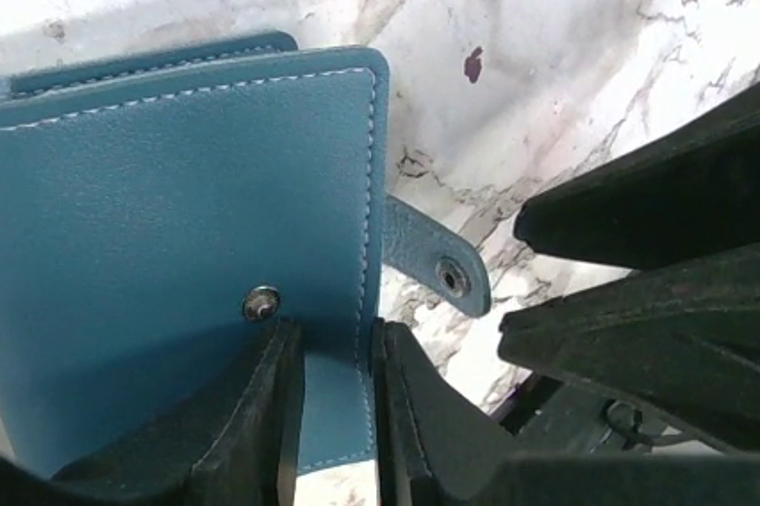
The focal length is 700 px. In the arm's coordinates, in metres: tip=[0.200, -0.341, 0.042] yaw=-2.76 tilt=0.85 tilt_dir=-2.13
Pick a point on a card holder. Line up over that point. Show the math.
Card holder: pixel (131, 259)
Where the gripper would land: (332, 335)
Gap right in the image ~ -0.038 m
Gap up in the image ~ 0.028 m
Image right, in the arm's axes = (cos(yaw), sin(yaw)) = (cos(-2.76), sin(-2.76)) = (-0.928, -0.372)
Image up, in the arm's axes = (-sin(yaw), cos(yaw)) = (0.372, -0.928)
Move = gap right * image right + gap up * image up = -0.038 * (-0.928, -0.372) + 0.028 * (0.372, -0.928) = (0.046, -0.012) m
New position = tip + move = (0.200, -0.341) + (0.046, -0.012) = (0.246, -0.353) m
Distance to move = sqrt(0.046**2 + (-0.012)**2) = 0.048 m
Lined up already (within 0.02 m)? 0.048 >= 0.02, so no
